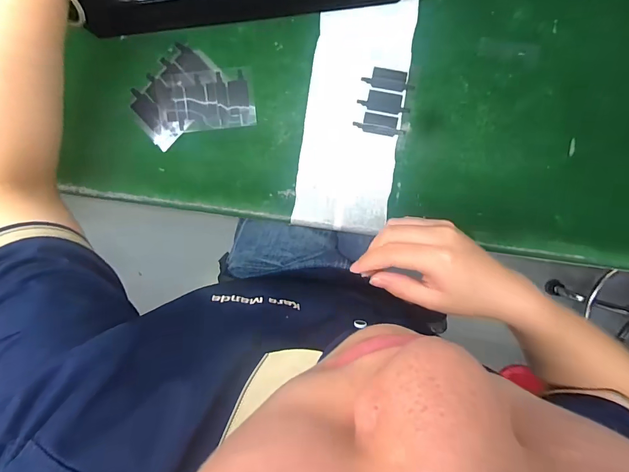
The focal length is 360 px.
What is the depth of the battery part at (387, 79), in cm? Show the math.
Endpoints: (361, 78), (408, 86)
True size ≈ 4.6 cm
Size in the image = sqrt((408 - 361)^2 + (86 - 78)^2) = 48 px
Depth = focal length * true size / size in the image = 360 * 4.6 / 48 = 34.5 cm
